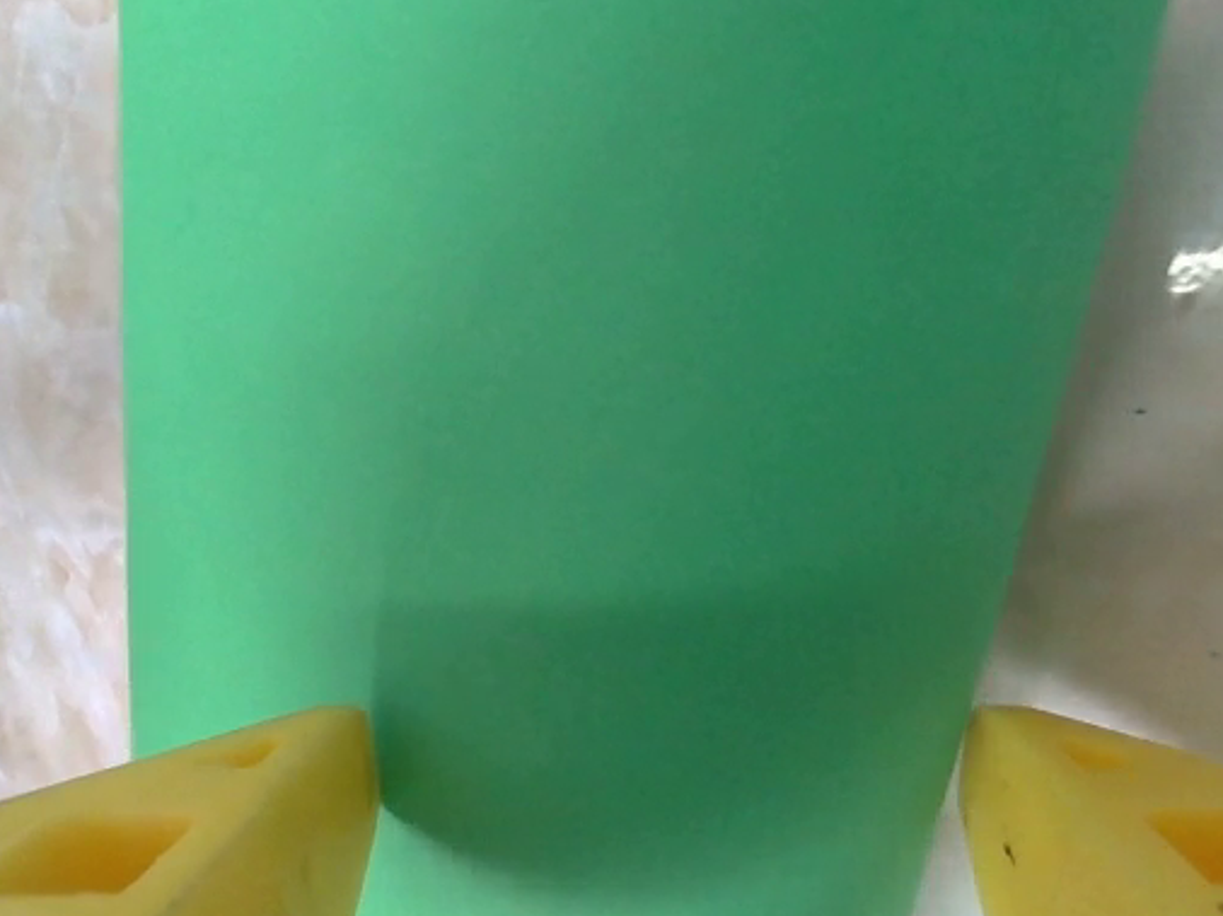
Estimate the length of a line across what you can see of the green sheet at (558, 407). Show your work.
Actual span ≈ 9.0 cm
Endpoints: (128, 401), (1051, 414)
Span in pixels = √((1051 − 128)² + (414 − 401)²) = 923 px
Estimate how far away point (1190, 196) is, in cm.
8.7
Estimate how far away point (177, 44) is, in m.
0.078
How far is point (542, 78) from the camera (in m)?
0.067
